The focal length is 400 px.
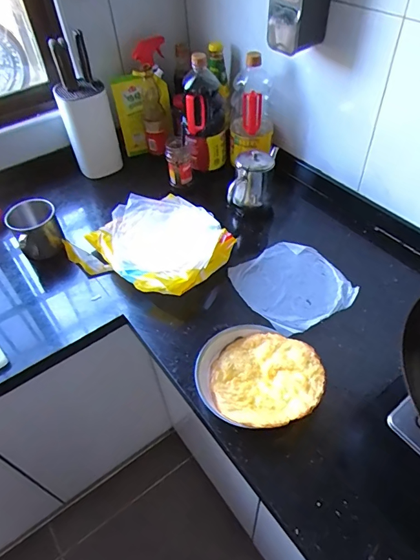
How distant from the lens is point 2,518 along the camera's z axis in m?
1.061

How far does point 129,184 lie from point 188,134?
28.9 centimetres

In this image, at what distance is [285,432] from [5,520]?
89.7 cm

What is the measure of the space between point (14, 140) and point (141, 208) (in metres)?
0.416

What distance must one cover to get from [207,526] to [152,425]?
0.357 meters

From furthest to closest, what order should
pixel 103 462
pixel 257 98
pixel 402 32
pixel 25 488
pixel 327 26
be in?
pixel 103 462 > pixel 25 488 > pixel 257 98 > pixel 327 26 > pixel 402 32

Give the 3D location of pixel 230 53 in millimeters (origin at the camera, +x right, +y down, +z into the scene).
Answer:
(55, -617, 1085)

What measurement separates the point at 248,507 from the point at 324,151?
1100 mm

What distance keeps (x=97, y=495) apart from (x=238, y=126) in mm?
1177

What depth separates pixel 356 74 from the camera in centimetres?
81.6

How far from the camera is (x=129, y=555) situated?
121.2 centimetres

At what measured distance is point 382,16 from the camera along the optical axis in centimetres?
70.3

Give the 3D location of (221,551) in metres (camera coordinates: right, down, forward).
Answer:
(0.035, 0.847, 1.241)

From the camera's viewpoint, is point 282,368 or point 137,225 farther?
point 137,225

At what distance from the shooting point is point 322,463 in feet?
1.940

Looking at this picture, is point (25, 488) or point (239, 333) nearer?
point (239, 333)

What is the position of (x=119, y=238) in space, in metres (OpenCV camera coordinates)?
(-0.202, -0.092, 0.890)

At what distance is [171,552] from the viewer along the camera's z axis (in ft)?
4.052

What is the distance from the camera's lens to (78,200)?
1191 mm

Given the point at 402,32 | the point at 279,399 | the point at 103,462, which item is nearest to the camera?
the point at 279,399

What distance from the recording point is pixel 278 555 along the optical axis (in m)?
1.194

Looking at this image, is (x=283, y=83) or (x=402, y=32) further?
(x=283, y=83)

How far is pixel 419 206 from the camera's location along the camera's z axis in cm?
82.2
